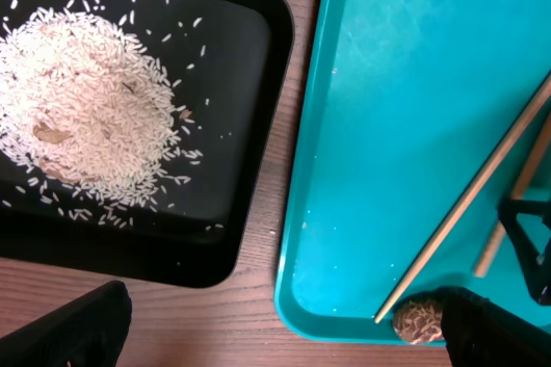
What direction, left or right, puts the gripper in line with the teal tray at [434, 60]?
Right
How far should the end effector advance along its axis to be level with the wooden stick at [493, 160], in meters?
About 0.16 meters
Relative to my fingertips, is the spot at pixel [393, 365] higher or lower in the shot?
Lower
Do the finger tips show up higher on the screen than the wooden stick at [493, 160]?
No
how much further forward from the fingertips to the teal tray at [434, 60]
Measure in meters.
About 0.16 meters
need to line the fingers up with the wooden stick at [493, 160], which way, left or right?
Right
